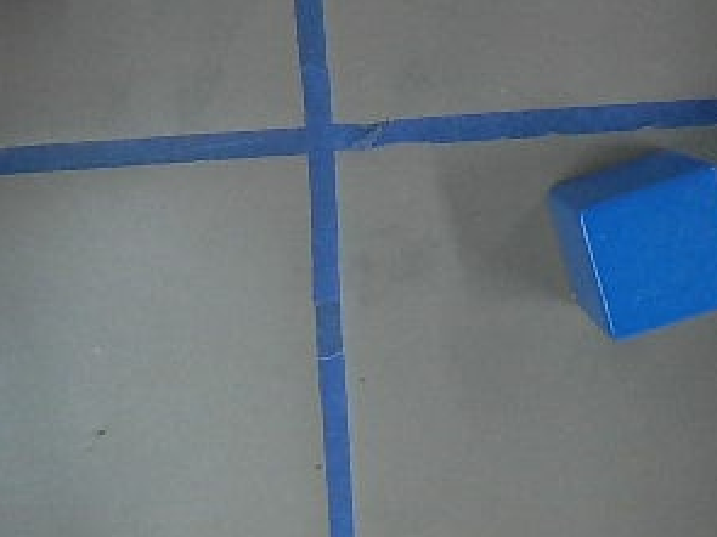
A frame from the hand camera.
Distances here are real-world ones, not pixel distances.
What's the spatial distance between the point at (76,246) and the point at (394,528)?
170 millimetres
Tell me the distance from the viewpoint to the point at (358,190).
426 millimetres
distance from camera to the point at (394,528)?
456 millimetres
